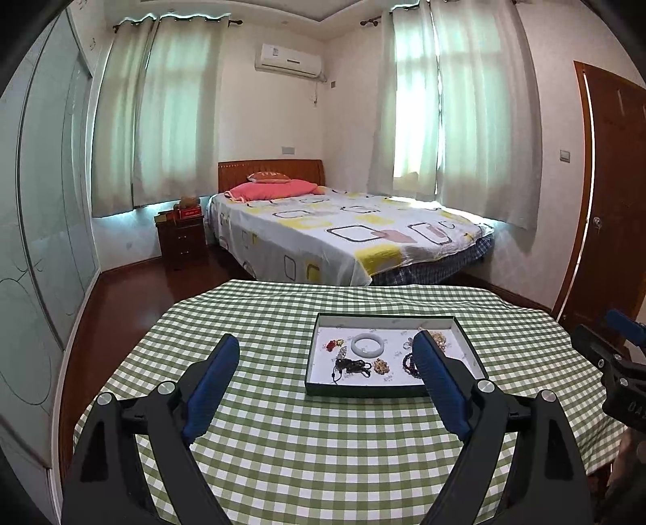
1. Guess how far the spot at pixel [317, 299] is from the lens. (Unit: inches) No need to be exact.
roughly 27 inches
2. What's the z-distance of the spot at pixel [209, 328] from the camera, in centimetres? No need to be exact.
roughly 53 centimetres
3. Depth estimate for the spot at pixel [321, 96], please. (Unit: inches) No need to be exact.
roughly 105 inches
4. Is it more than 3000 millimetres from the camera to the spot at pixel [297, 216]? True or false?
false
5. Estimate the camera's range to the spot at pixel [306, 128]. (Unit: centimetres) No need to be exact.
roughly 277 centimetres
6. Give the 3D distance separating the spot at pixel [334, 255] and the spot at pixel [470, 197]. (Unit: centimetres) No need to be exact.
roughly 139 centimetres
